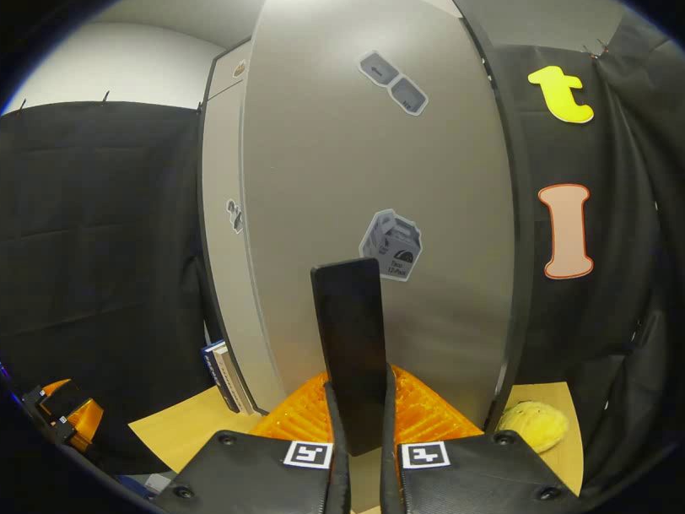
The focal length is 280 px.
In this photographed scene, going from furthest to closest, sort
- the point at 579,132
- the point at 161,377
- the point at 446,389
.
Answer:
the point at 161,377 > the point at 579,132 > the point at 446,389

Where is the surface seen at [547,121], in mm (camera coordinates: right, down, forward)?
(230, -178, 207)

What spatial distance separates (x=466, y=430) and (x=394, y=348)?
0.238ft

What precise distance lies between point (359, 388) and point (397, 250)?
8.2 centimetres

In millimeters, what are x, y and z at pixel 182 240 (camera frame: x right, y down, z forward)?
(-770, -88, 1137)

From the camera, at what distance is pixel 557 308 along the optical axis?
0.786 ft

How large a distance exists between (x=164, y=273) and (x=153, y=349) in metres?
0.410

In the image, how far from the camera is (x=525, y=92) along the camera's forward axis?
210 mm

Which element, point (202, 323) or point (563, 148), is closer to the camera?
point (563, 148)

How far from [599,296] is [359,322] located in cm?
31.1

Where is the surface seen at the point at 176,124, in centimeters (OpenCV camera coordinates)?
(-87.4, -75.7, 104.3)

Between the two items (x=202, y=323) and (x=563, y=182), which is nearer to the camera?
(x=563, y=182)

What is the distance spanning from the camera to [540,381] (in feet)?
0.848

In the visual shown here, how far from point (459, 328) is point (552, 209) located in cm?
21.4

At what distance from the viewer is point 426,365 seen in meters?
0.141

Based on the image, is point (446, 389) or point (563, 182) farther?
point (563, 182)

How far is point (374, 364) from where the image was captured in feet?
0.389

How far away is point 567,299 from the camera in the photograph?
232 mm

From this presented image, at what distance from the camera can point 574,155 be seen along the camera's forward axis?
200 mm

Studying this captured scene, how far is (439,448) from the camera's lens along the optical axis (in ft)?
0.196

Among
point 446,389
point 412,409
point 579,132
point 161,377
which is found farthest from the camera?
point 161,377

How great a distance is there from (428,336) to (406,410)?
0.057 meters

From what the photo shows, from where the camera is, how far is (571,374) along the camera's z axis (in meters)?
0.233
